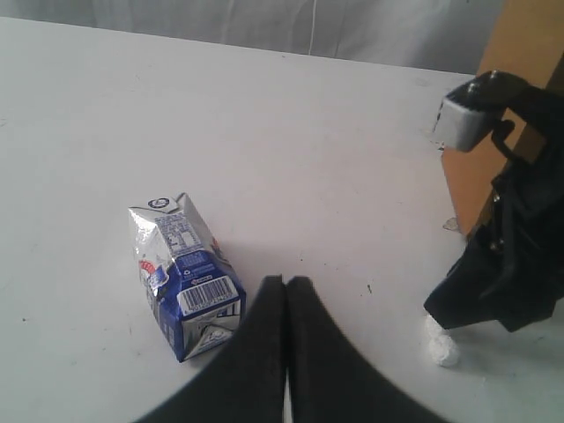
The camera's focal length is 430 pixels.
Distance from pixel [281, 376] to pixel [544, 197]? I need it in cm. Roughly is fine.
The distance is about 19 cm.
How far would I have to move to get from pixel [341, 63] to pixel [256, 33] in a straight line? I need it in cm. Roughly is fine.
16 cm
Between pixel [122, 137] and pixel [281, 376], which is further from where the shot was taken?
I'd go with pixel [122, 137].
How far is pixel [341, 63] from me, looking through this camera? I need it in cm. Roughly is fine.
Its depth is about 71 cm.
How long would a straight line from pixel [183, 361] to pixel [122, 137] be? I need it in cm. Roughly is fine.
Roughly 27 cm.
